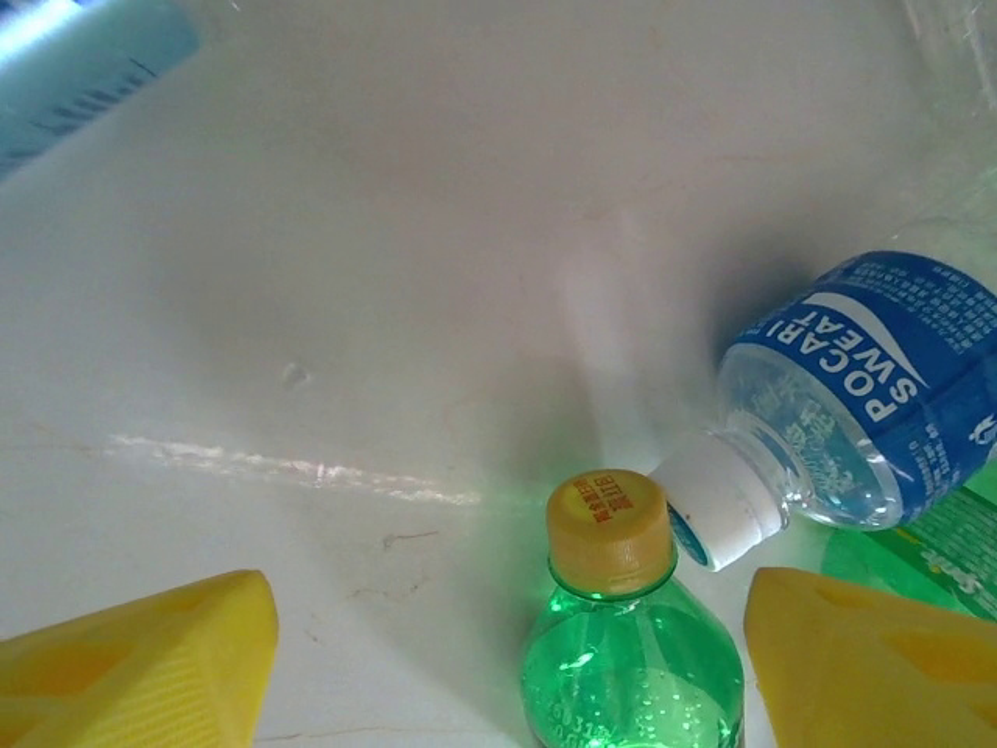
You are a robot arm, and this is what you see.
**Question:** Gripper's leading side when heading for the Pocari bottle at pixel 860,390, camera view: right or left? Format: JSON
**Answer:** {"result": "right"}

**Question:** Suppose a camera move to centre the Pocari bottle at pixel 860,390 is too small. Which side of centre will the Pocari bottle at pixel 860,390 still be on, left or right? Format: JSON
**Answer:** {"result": "right"}

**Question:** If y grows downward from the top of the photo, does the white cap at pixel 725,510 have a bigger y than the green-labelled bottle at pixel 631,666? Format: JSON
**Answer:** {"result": "no"}

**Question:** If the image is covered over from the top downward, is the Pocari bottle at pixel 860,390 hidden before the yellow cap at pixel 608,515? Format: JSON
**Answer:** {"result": "yes"}

